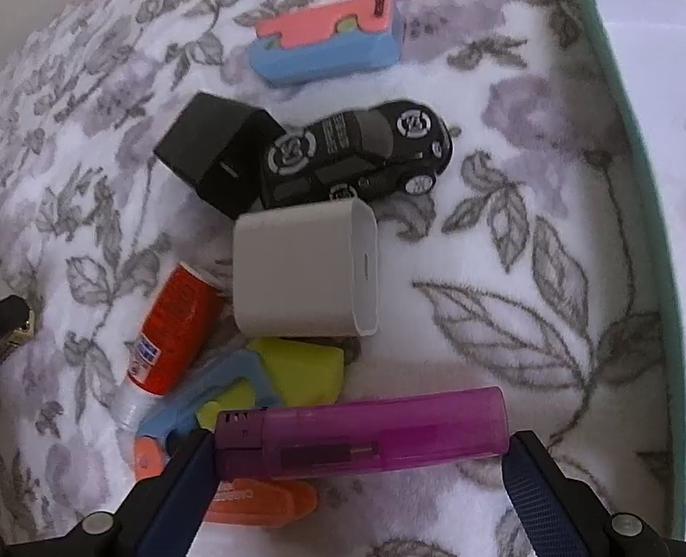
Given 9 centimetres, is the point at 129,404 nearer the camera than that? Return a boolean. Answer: False
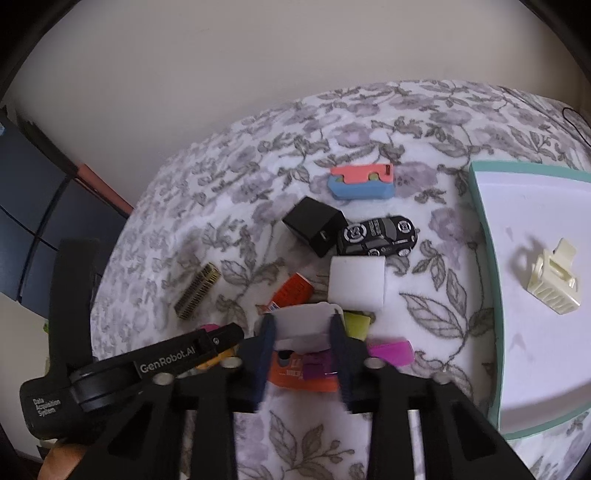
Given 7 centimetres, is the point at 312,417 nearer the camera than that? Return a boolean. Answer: False
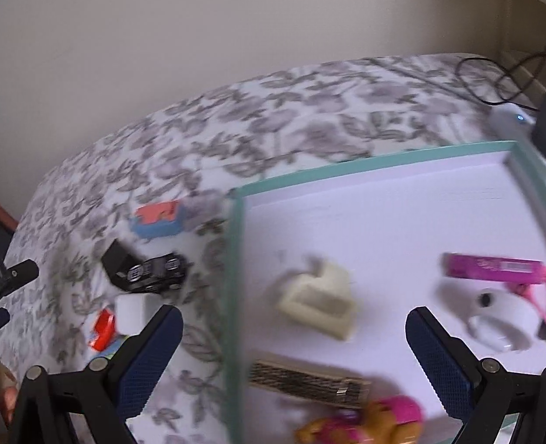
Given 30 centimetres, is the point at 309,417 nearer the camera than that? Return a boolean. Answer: True
